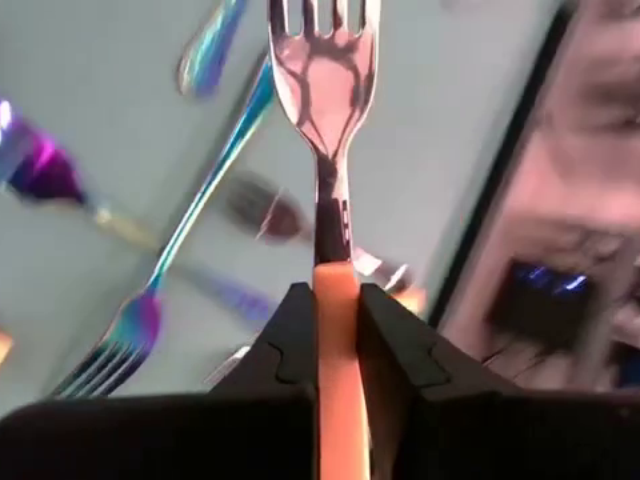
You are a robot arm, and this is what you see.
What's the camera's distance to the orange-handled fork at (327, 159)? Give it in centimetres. about 8.9 cm
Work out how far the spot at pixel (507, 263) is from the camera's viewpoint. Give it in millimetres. about 2693 mm
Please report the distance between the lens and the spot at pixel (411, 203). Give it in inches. about 13.3 in
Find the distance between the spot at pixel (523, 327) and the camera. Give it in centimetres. about 234.5 cm
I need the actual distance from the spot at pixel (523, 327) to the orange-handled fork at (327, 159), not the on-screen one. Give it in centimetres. about 253.9 cm
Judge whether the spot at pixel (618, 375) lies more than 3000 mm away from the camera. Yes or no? no
